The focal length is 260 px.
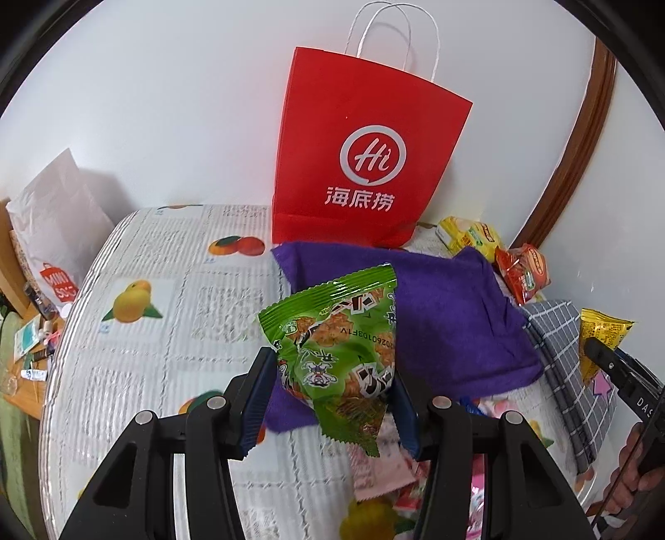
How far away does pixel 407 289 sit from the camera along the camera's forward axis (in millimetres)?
348

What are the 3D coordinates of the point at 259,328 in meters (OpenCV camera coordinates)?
(-0.074, 0.041, 0.264)

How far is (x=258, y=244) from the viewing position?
0.36 metres

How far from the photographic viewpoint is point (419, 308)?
1.077 ft

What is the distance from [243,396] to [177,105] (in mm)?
416

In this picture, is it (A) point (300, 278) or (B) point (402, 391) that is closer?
(B) point (402, 391)

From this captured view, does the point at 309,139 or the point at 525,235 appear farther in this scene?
the point at 525,235

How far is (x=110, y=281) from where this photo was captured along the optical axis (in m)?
0.25

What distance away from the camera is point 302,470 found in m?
0.18

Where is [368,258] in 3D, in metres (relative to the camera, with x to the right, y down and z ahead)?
(0.054, -0.042, 0.342)

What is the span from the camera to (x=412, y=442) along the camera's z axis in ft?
0.22

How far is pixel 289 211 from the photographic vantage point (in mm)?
334

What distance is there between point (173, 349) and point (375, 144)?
31.9 cm

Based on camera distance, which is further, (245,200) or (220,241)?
(245,200)

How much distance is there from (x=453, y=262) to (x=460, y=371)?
18.0 cm

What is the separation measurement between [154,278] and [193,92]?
28.0 cm

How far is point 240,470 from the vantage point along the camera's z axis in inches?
6.48
